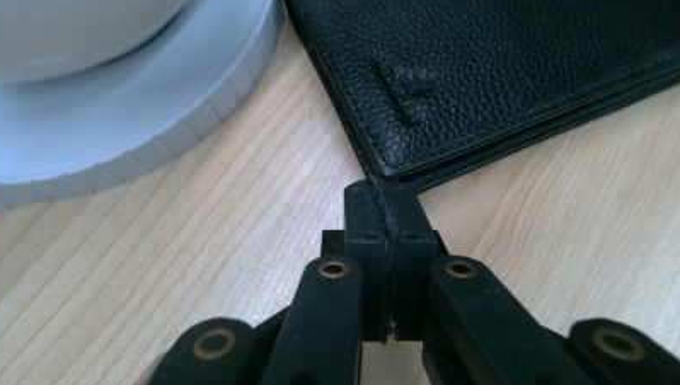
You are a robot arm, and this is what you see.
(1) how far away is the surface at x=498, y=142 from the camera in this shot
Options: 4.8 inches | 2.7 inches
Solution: 4.8 inches
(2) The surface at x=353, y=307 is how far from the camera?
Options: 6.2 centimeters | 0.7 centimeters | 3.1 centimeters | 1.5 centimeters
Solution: 6.2 centimeters
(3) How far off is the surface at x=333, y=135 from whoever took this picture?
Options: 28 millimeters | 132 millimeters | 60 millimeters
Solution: 132 millimeters
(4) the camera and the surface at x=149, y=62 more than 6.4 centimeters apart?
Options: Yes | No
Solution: Yes
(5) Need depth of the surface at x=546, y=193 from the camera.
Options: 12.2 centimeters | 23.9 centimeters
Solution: 12.2 centimeters
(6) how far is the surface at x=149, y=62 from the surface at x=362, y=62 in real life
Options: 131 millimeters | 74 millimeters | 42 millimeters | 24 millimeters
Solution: 74 millimeters
